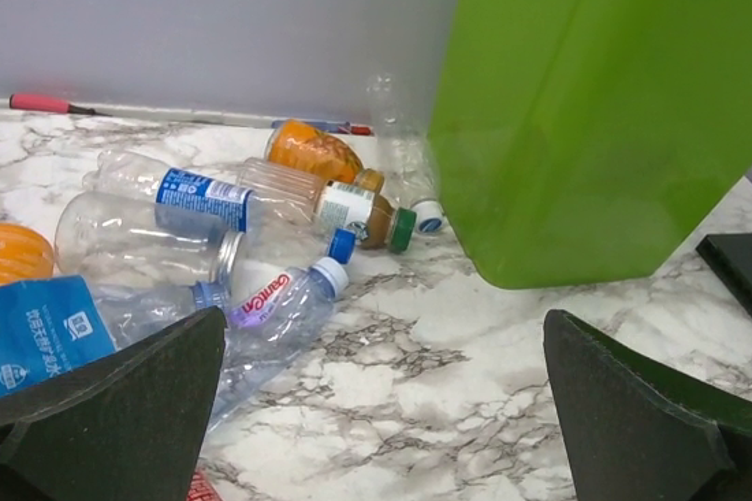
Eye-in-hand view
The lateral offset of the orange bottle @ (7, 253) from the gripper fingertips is 266mm to the left.
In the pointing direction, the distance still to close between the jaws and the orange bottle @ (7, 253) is 152mm.
